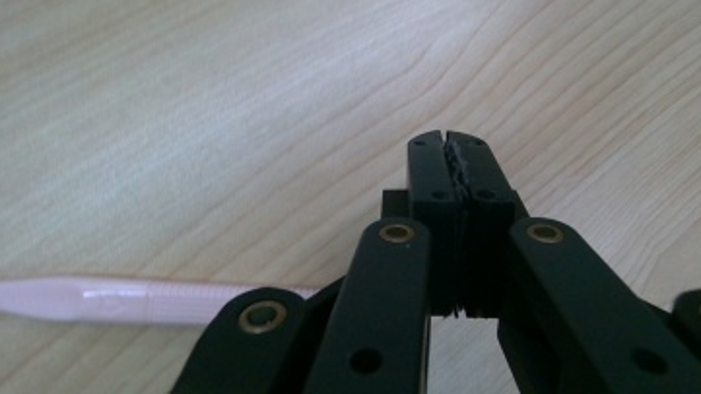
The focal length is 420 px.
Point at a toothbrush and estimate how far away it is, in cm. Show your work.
Pixel: (57, 297)
Edge pixels: (120, 323), (122, 280)
Span in pixels = √((122 − 120)² + (323 − 280)²) = 43 px
Physical span ≈ 1.3 cm
Distance from the camera = focal length × physical span / span in pixels = 420 × 1.3 / 43 = 12.7 cm
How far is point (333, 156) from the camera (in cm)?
14.1
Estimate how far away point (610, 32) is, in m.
0.168
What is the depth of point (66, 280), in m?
0.122
